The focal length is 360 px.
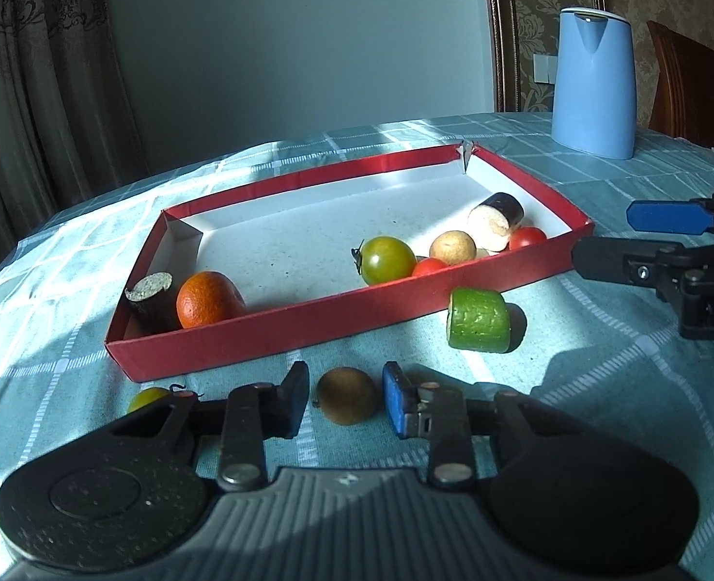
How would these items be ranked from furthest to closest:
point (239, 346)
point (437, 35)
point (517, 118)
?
point (437, 35) → point (517, 118) → point (239, 346)

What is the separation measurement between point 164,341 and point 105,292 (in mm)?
158

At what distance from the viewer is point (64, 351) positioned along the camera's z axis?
0.205 meters

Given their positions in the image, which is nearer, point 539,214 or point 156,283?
point 156,283

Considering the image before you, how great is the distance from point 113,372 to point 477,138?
0.525 metres

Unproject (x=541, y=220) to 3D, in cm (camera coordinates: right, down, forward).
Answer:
(15.1, -5.6, 26.4)

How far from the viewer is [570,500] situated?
0.155 ft

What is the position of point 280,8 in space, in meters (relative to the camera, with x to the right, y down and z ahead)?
(-0.228, -0.863, 0.839)

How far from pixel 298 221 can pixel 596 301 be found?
0.247 meters

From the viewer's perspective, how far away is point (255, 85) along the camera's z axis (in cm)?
99.2

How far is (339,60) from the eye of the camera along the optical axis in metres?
0.950

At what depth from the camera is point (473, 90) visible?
0.983m

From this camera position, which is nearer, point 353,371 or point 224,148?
point 353,371

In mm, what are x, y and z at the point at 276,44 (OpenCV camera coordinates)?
(-246, -761, 912)

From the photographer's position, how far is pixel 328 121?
42.29 inches

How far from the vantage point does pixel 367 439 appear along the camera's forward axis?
148mm

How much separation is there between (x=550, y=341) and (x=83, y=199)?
3.633 feet

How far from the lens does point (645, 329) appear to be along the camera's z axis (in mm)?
164

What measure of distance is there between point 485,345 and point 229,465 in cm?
13.8

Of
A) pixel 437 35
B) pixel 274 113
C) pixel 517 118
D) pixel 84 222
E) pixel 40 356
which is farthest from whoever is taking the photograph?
pixel 274 113

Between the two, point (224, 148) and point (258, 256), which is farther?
point (224, 148)

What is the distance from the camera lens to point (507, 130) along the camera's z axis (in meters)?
0.535

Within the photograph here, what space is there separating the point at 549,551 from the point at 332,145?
552 millimetres
